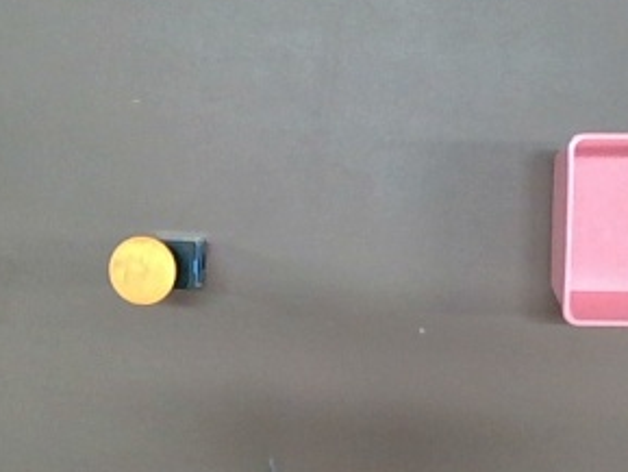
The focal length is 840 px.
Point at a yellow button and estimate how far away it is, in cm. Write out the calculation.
Position in the image: (144, 262)
Edges: (109, 270), (174, 270)
Size in pixels = 174 - 109 = 65 px
Real size: about 3.8 cm
Depth = focal length * real size / size in pixels = 840 * 3.8 / 65 = 49.1 cm
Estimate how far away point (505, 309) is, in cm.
55.1
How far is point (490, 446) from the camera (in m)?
0.561
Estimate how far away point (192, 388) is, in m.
0.563
